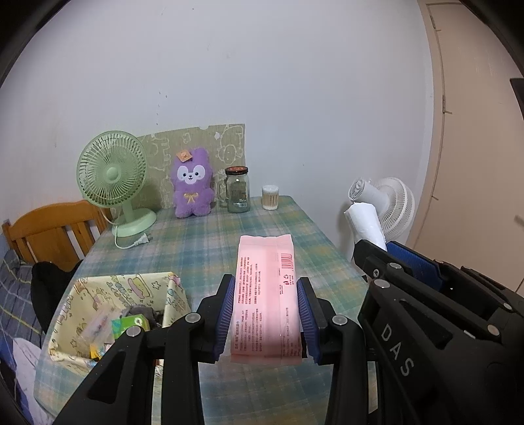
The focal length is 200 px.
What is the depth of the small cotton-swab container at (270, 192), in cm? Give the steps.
Real span ≈ 8.2 cm
Edges: (270, 185), (270, 210)
Apparent span = 210 - 185 = 25 px
Distance from the camera = focal length · real span / apparent span = 200 · 8.2 / 25 = 65.6 cm
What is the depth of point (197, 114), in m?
0.563
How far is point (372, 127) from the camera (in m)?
0.719
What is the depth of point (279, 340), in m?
0.096
